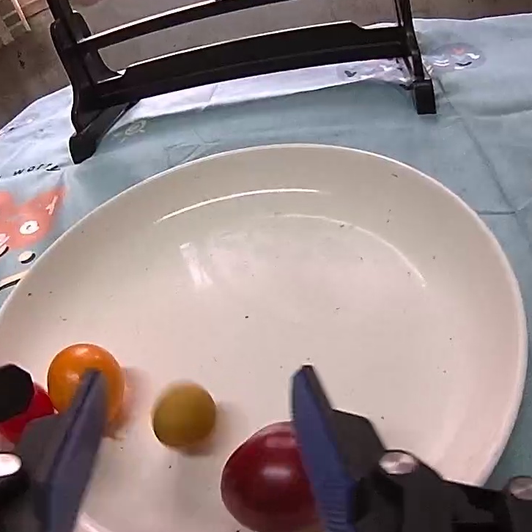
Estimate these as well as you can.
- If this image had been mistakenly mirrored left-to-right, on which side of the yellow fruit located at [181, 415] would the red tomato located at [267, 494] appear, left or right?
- left
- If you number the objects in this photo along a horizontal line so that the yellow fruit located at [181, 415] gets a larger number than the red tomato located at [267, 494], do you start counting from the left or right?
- right
